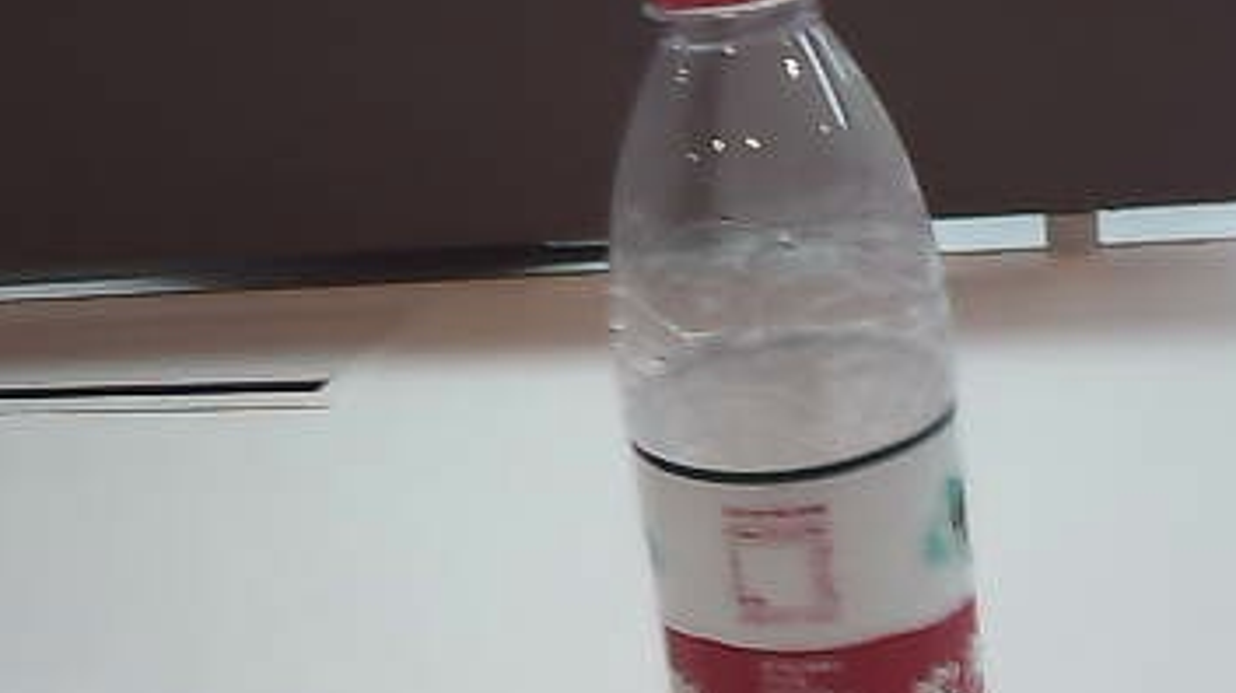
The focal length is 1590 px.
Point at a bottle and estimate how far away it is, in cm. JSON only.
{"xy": [775, 274], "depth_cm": 27.4}
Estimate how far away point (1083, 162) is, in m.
0.683
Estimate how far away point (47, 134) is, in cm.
81.6
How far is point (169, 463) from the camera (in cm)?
66.4
